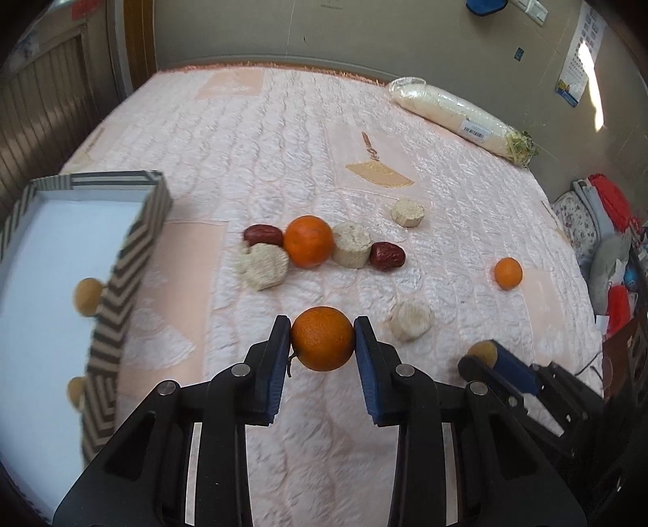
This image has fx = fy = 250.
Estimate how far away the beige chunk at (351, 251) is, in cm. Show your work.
Physical span ~ 3.3 cm
Edges: (351, 222), (351, 268)
Span in pixels = 268 - 222 = 46 px
Distance = focal length * physical span / span in pixels = 250 * 3.3 / 46 = 17.9 cm
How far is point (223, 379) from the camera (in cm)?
7.2
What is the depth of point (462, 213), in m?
0.246
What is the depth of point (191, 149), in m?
0.218
